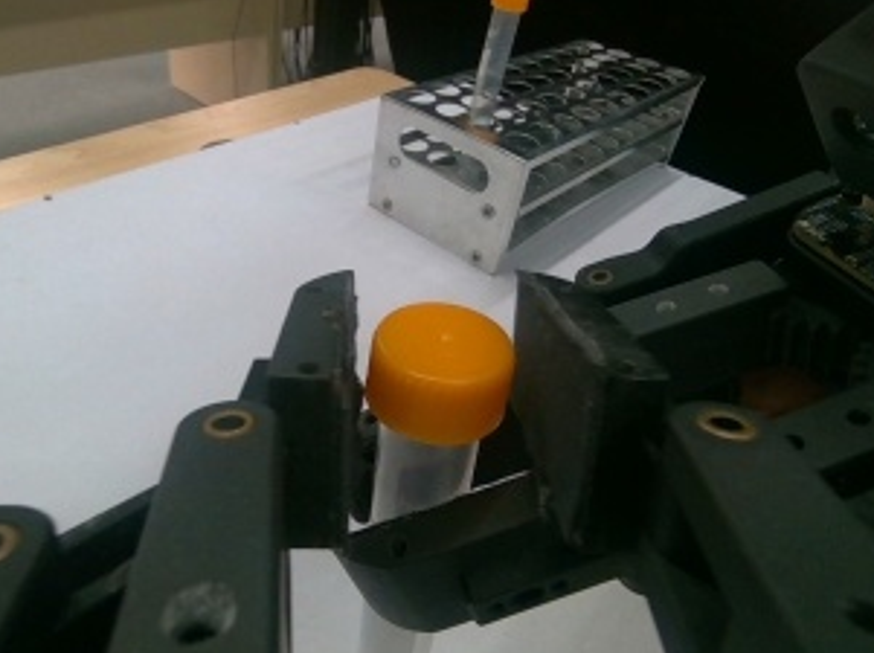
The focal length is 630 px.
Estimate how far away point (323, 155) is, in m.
0.459
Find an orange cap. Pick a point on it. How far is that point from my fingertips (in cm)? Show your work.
Where the fingertips would meet: pixel (426, 327), depth ≈ 11.2 cm
Orange cap: pixel (442, 349), depth ≈ 9.0 cm
Forward = object depth − fingertip depth = 9.0 − 11.2 = -2.2 cm
Right of the fingertips ≈ 0.0 cm
Down from the fingertips ≈ 0.3 cm
Total distance = √(forward² + right² + down²) = √((-2.2)² + 0.0² + 0.3²) = 2.2 cm
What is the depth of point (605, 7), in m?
1.079
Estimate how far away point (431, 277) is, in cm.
35.8
